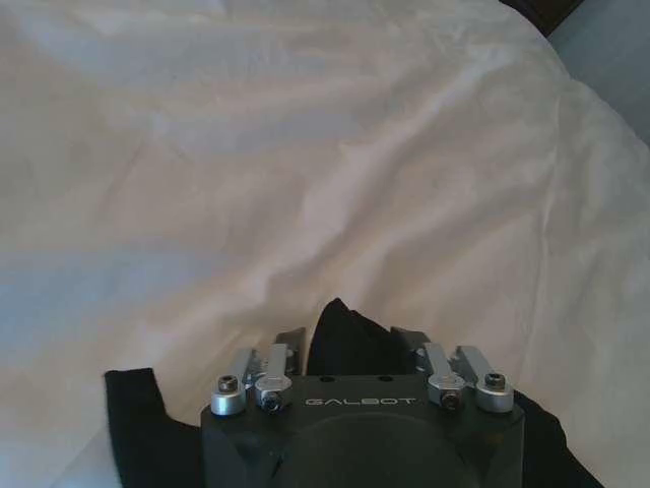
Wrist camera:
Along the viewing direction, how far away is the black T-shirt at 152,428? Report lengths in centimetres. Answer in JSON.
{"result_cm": 16.9}
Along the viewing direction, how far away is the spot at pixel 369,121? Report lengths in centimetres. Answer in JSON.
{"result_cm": 38.8}
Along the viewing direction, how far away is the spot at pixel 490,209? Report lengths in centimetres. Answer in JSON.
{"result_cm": 40.9}
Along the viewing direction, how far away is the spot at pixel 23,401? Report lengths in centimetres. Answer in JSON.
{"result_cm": 15.3}
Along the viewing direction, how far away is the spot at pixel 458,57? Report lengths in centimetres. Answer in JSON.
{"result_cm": 62.8}
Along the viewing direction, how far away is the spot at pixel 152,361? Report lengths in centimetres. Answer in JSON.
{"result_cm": 18.2}
